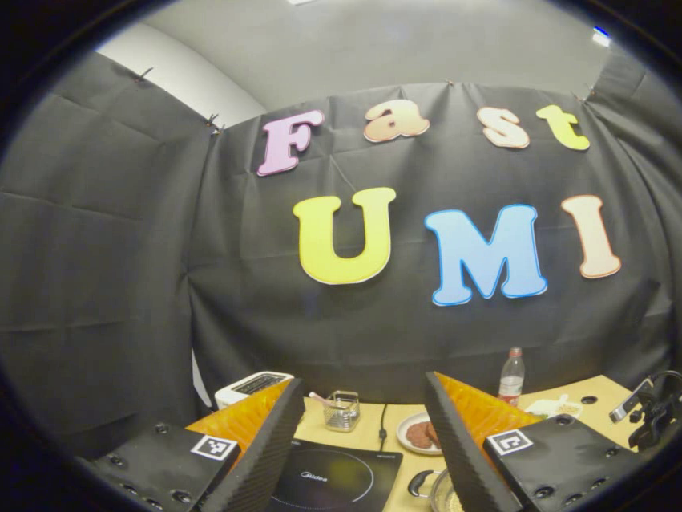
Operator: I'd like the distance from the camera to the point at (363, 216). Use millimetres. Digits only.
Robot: 799
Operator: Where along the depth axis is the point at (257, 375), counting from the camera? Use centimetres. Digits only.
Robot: 62.8
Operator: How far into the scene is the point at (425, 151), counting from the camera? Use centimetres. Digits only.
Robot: 79.4
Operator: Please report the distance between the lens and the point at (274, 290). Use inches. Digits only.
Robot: 32.8
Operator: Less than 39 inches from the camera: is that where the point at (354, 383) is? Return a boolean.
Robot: True
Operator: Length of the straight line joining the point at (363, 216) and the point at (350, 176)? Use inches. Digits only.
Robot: 7.2
